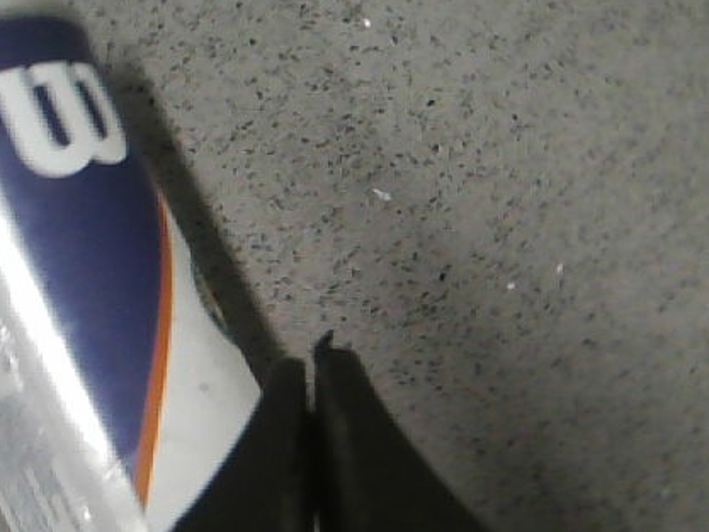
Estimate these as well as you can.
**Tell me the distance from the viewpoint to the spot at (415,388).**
about 28.1 cm

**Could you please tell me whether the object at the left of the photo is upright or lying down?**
It appears to be lying down on its side.

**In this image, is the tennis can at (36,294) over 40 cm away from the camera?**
no

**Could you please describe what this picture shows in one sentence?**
A shiny, rounded dark blue and white container with an orange stripe and white lettering rests on a speckled grey surface, with a blurry dark gripper at the bottom edge.

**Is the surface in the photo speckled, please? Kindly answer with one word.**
Yes

